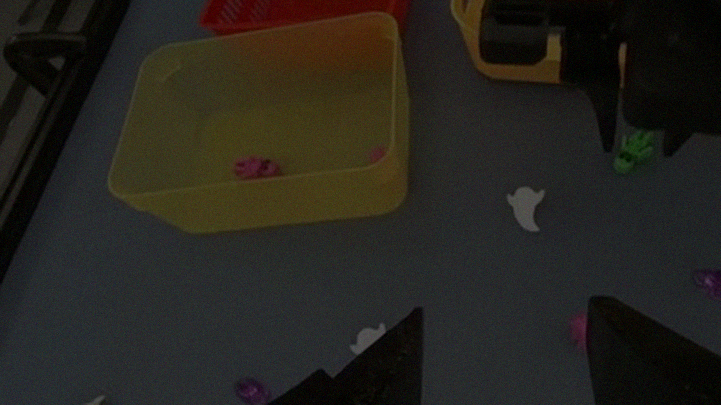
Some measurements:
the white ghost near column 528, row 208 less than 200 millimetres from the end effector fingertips no
